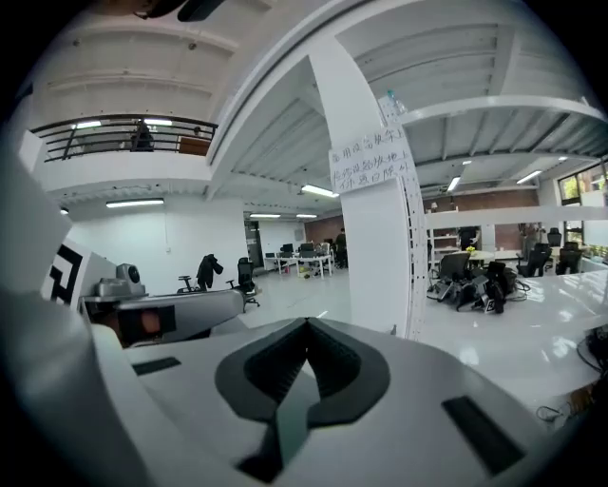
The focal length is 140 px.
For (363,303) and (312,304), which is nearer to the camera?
(363,303)

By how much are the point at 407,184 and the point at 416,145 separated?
0.37 metres

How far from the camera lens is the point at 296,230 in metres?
5.97

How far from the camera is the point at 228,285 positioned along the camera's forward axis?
3220 millimetres

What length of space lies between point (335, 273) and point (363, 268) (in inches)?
178.70

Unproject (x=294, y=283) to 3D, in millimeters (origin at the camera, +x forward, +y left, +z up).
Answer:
(4391, 436, -1174)

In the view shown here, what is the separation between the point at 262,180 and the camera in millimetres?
2704

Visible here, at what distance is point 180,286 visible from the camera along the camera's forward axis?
241.0 cm

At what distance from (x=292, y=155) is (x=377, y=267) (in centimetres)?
233.2

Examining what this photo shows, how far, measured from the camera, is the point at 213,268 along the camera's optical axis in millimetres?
2440

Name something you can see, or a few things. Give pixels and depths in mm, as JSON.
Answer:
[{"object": "paper notice", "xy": [370, 162], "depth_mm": 412}]

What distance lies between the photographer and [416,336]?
17.53 inches

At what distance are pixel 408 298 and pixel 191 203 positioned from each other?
3.88m

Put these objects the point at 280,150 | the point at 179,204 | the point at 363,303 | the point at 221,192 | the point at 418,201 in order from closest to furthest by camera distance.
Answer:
the point at 418,201
the point at 363,303
the point at 280,150
the point at 179,204
the point at 221,192

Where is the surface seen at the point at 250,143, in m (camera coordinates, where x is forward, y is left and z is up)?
(1.337, 0.660, 1.167)

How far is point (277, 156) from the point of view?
207.8 centimetres

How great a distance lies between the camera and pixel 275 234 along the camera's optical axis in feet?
18.20

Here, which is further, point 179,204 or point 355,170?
point 179,204
